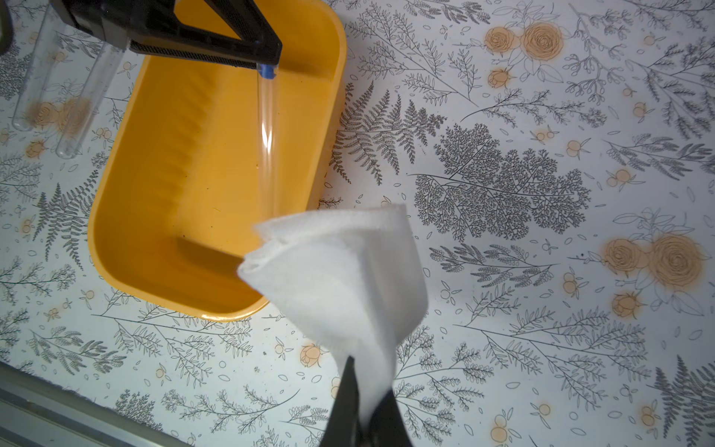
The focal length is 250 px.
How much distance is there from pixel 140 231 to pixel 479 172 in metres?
0.311

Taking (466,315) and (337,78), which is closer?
(337,78)

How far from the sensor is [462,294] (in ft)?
0.738

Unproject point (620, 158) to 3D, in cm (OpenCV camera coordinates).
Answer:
(23.8, -5.7, 22.9)

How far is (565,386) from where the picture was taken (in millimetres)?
209

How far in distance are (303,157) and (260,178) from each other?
46 mm

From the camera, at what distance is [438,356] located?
0.220 m

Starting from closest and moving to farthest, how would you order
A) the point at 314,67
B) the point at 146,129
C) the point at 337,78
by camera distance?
the point at 337,78 → the point at 146,129 → the point at 314,67

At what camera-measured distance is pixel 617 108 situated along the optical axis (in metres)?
0.235

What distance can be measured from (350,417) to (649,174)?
0.320 m

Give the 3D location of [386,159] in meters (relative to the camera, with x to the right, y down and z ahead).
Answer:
(0.025, -0.060, 0.246)

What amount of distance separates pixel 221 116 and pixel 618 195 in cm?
38.9

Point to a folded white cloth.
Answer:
(341, 271)

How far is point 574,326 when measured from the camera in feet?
0.703

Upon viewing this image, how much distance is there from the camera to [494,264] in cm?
22.6

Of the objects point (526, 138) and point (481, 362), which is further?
point (526, 138)

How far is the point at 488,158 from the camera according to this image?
23.9 centimetres

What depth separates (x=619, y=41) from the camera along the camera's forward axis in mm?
243
